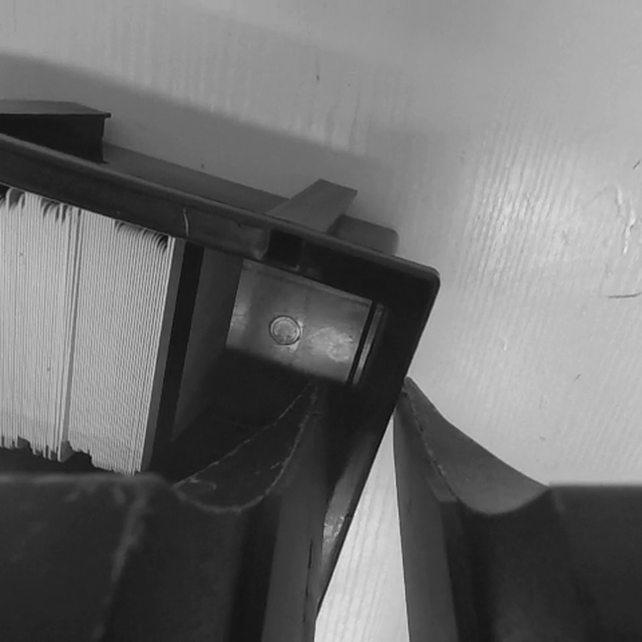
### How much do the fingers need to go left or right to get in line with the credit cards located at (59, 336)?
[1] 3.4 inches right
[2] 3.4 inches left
[2] 3.4 inches left

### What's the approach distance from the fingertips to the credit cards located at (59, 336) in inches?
0.3 inches

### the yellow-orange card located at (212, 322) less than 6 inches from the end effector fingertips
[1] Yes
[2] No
[1] Yes

